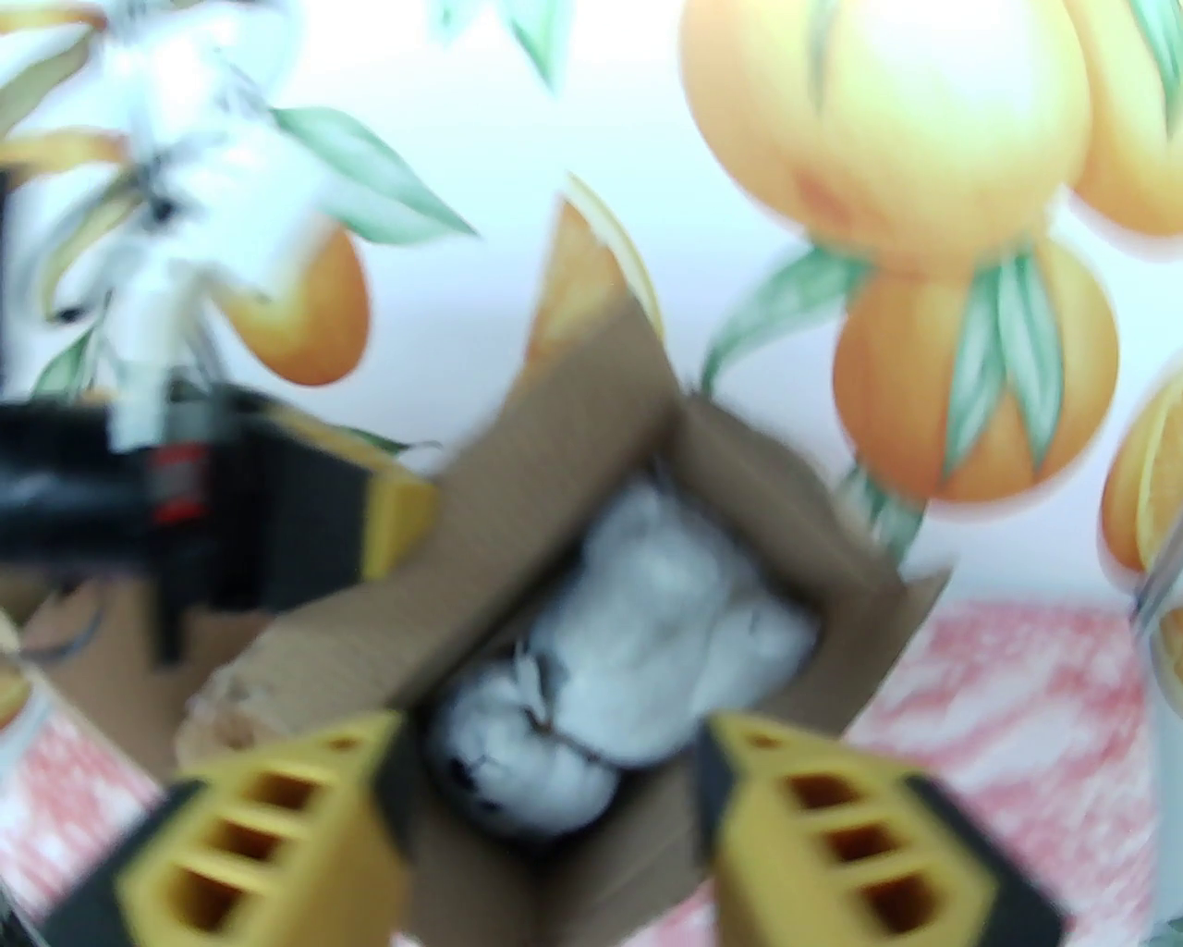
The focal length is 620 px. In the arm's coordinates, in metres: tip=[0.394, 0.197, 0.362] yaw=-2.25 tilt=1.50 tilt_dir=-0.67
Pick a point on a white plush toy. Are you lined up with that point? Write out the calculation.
White plush toy: pixel (506, 774)
Where the gripper would land, going straight down: (607, 929)
Error right in the picture ≈ -0.047 m
Error up in the picture ≈ 0.095 m
Picture right, in the arm's axes = (cos(yaw), sin(yaw)) = (cos(-2.25), sin(-2.25)) = (-0.628, -0.778)
Picture up, in the arm's axes = (-sin(yaw), cos(yaw)) = (0.778, -0.628)
Move = error right × picture right + error up × picture up = -0.047 × (-0.628, -0.778) + 0.095 × (0.778, -0.628) = (0.103, -0.023) m
Target = tip + move = (0.394, 0.197) + (0.103, -0.023) = (0.497, 0.174) m
Distance to move = √(0.103² + (-0.023)²) = 0.106 m
Lined up (within 0.02 m)? 0.106 ≥ 0.02, so no
